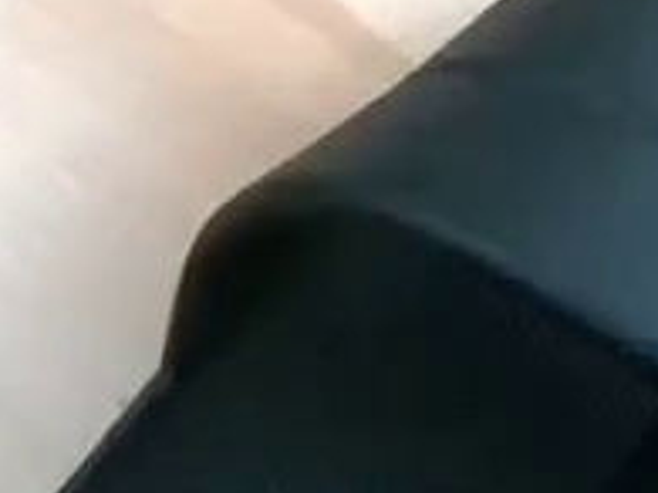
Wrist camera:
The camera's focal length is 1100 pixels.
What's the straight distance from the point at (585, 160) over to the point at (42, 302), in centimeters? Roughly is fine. That's roughly 8 centimeters.
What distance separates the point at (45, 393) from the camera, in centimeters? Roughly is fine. About 15 centimeters.
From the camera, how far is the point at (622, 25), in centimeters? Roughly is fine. About 12 centimeters from the camera.
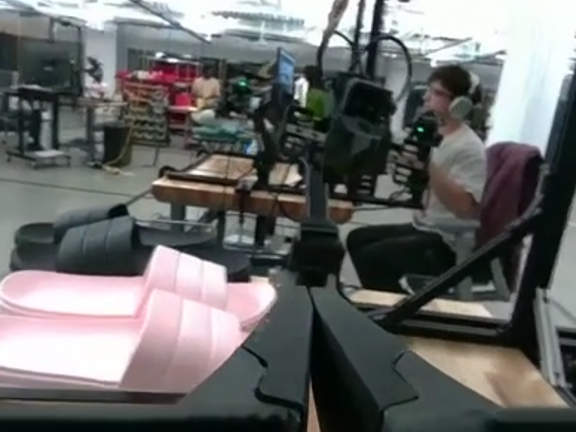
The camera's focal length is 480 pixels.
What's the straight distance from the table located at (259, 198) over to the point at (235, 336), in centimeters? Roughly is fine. That's roughly 150 centimeters.
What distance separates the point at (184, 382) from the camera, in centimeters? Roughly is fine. About 30 centimeters.
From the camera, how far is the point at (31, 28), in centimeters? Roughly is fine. About 568 centimeters from the camera.
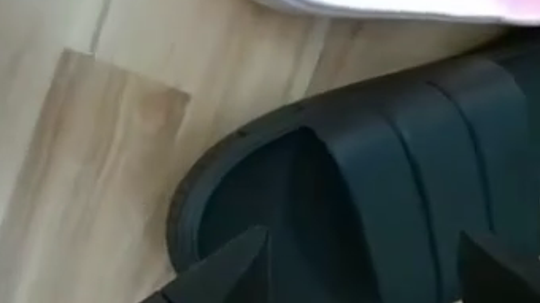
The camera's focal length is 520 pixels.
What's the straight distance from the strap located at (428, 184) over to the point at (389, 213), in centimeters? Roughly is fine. That's roughly 2 centimeters.
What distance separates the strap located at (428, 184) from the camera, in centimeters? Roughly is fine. About 20 centimeters.
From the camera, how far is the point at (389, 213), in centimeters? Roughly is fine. About 20 centimeters from the camera.
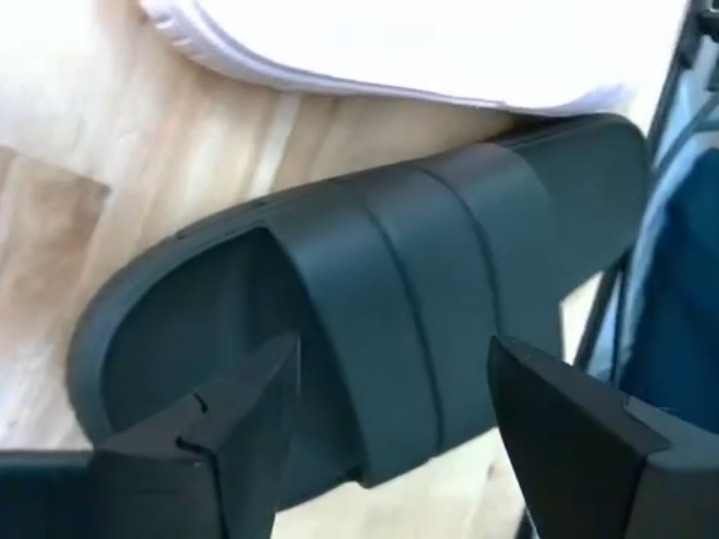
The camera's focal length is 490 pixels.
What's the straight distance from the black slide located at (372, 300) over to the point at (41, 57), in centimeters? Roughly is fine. That's roughly 11 centimeters.
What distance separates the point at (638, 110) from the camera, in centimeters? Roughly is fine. About 31 centimeters.
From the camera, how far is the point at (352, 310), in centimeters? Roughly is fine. About 14 centimeters from the camera.
